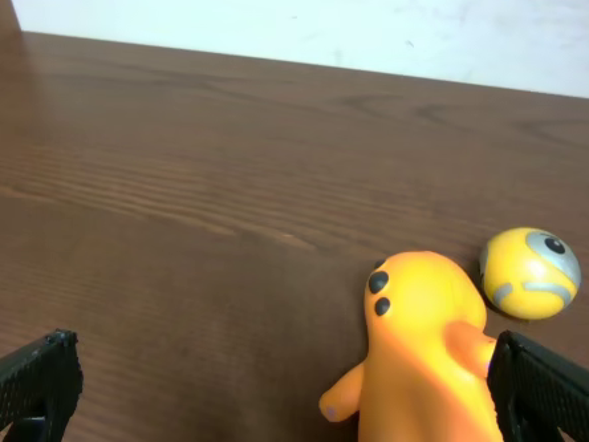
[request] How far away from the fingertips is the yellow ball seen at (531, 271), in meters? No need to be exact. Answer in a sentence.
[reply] Distance from the claw tips to the yellow ball seen at (531, 271) is estimated at 0.22 m.
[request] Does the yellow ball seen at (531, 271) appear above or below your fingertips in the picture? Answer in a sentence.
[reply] The yellow ball seen at (531, 271) appears above the fingertips in the picture.
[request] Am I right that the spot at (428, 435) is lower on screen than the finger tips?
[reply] Yep.
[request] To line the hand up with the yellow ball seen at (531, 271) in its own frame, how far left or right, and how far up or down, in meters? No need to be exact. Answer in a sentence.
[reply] The gripper should go 0.15 m to the right and 0.08 m down.
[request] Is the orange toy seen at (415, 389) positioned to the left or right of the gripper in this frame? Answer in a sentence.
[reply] To reach the orange toy seen at (415, 389), the hand has to go right.
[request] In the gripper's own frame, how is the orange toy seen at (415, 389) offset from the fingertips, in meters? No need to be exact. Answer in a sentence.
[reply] Move 0.06 m to the right, 0.08 m down and 0.06 m forward.
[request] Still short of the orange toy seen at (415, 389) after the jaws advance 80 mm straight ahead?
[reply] nope
